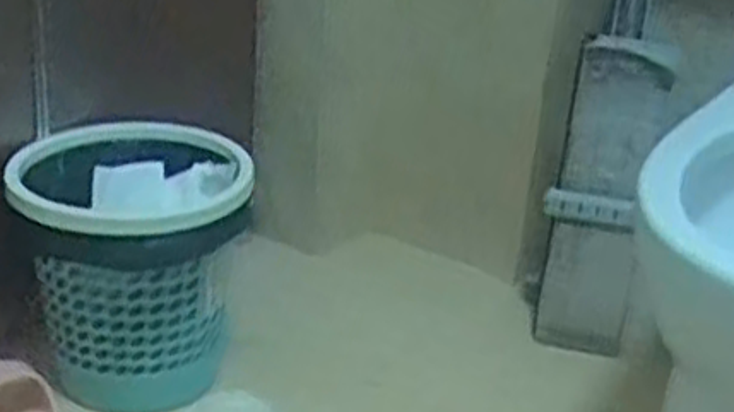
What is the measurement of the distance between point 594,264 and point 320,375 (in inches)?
13.97

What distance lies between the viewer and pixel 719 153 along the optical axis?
1.093m

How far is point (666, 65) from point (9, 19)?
76.2 cm

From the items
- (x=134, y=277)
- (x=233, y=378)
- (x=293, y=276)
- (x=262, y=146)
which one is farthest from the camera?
(x=262, y=146)

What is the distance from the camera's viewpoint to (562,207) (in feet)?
4.351

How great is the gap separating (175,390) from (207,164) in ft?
0.855

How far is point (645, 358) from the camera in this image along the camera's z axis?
131.4cm

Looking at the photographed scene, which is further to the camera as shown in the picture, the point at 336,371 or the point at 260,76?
the point at 260,76

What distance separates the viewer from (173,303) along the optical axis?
1.163 meters

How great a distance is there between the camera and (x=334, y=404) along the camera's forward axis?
1.293m

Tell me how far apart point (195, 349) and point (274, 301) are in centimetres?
18.5

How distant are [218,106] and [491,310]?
535 millimetres

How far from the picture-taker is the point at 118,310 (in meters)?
1.143

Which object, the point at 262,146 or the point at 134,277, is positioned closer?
the point at 134,277

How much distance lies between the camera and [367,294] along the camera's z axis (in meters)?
1.401

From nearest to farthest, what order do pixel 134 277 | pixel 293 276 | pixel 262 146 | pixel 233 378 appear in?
pixel 134 277
pixel 233 378
pixel 293 276
pixel 262 146

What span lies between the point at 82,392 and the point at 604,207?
657 millimetres

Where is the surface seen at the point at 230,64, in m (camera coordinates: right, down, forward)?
(-0.194, -0.201, 1.544)

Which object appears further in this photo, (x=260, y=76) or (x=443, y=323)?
(x=260, y=76)

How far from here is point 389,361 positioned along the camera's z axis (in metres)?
1.344

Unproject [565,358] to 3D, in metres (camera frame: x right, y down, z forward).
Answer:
(0.246, 0.189, 1.343)

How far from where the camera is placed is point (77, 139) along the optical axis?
1.236m

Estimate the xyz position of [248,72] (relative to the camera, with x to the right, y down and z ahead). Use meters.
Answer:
(-0.168, -0.190, 1.550)
